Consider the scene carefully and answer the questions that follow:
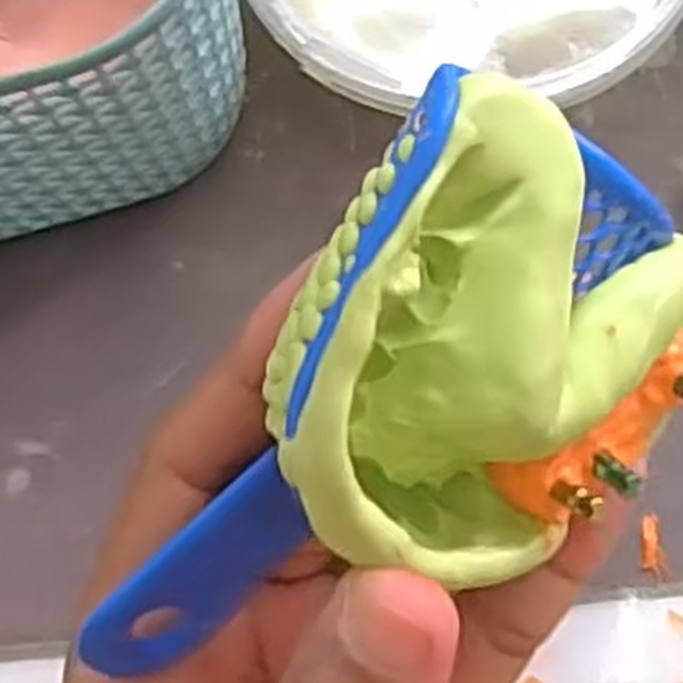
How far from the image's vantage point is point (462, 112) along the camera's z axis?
5.12 inches

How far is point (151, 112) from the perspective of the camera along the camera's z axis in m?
0.20

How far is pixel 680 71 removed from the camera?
25.5cm

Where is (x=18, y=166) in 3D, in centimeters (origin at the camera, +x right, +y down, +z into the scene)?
(-6.0, -3.3, 20.8)

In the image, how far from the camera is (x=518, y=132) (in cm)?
13.3

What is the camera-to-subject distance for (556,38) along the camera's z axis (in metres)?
0.22

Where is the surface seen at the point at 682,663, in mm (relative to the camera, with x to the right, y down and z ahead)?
(71, 66, 230)

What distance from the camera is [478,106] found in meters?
0.13

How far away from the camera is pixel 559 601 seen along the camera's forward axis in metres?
0.18

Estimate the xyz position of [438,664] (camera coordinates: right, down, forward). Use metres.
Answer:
(0.013, 0.042, 0.148)

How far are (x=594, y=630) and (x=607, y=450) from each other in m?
0.08

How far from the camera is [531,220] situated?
0.14 metres

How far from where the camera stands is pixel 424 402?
0.14 meters
